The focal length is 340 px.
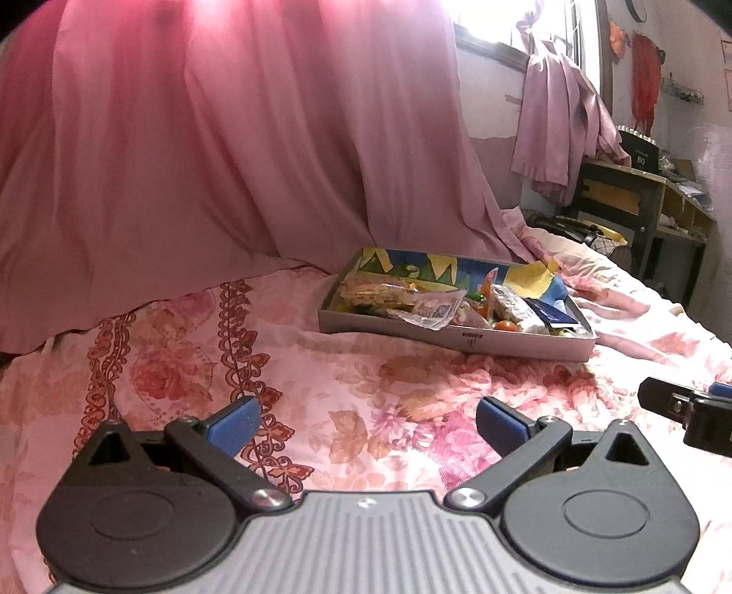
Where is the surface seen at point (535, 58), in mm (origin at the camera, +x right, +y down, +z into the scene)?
(507, -788, 708)

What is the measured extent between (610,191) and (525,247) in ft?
1.61

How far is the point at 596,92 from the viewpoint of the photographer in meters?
0.69

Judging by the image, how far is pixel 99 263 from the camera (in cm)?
43.8

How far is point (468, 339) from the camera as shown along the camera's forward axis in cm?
38.2

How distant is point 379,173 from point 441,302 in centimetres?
38.4

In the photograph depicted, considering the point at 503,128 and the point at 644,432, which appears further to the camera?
the point at 503,128

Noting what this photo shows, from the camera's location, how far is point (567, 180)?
2.576ft

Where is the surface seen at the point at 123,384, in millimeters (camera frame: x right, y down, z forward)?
(-255, 70, 282)

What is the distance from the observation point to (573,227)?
738 mm

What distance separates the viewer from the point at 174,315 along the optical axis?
0.41 metres

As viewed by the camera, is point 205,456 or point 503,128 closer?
point 205,456

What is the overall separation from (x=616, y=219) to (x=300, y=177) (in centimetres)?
91.0

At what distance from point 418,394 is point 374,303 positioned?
0.13m

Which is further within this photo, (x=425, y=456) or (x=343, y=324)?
(x=343, y=324)

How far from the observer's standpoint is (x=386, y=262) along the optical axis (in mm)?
609

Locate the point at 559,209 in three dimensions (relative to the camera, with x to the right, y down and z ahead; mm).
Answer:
(651, -365, 978)

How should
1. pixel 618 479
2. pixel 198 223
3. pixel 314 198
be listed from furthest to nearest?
1. pixel 314 198
2. pixel 198 223
3. pixel 618 479

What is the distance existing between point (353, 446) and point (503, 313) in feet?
0.92

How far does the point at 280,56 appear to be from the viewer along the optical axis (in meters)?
0.47

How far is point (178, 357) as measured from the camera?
349 millimetres

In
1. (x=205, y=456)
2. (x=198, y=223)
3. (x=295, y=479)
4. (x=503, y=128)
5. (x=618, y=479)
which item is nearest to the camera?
(x=618, y=479)

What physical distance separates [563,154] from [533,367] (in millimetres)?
757
